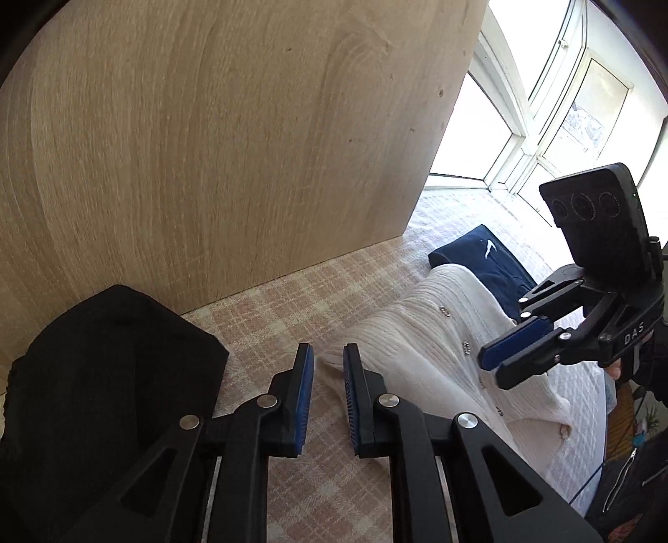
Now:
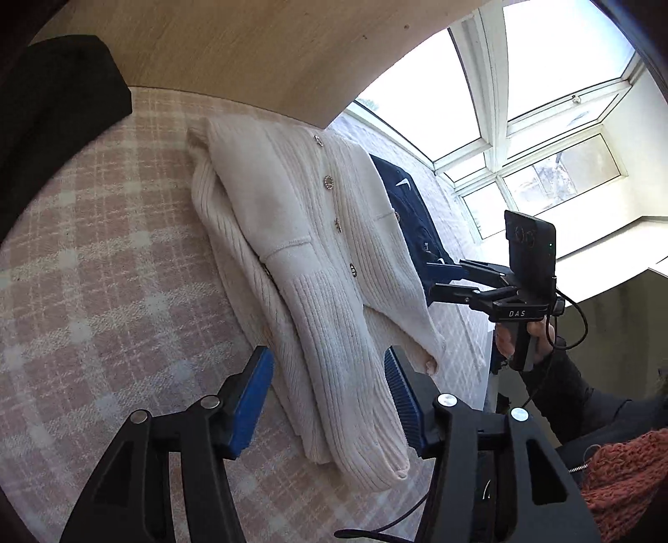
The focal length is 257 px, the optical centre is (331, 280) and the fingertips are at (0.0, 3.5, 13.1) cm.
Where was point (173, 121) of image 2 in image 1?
[279, 339]
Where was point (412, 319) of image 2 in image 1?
[545, 406]
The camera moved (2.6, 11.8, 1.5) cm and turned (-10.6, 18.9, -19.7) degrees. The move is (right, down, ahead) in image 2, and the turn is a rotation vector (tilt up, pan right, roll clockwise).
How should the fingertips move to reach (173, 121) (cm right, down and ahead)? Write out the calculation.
Same point in image 1: (279, 339)
Lens distortion: too large to triangulate
Depth by eye ≈ 15.3 cm
Right of the camera ≈ -13.2 cm
Down from the camera ≈ -13.3 cm
Offset = (right, down, depth) − fingertips = (-13.2, -13.3, 15.3) − (0.0, 3.5, 13.1) = (-13.2, -16.8, 2.2) cm
Would closing now pinch that exact spot? no
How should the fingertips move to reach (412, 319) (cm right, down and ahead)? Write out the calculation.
Same point in image 1: (545, 406)
Lens distortion: too large to triangulate
Depth by eye ≈ 22.6 cm
Right of the camera ≈ 7.5 cm
Down from the camera ≈ 3.6 cm
Offset = (right, down, depth) − fingertips = (7.5, 3.6, 22.6) − (0.0, 3.5, 13.1) = (7.5, 0.1, 9.5) cm
Would closing now pinch that exact spot? no
